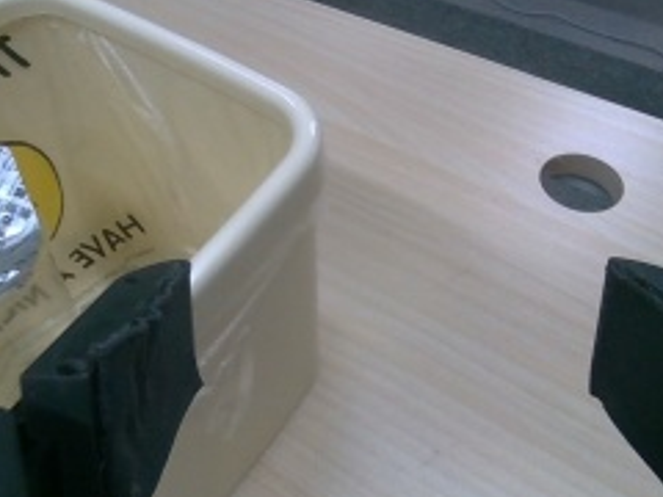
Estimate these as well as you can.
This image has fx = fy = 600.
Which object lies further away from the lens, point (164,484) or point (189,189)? point (189,189)
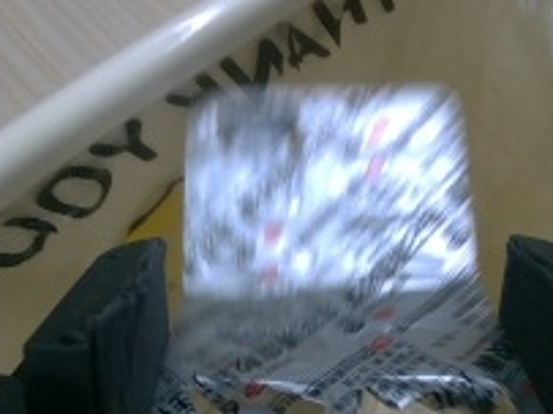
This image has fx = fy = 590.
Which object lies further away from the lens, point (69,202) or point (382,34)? point (382,34)
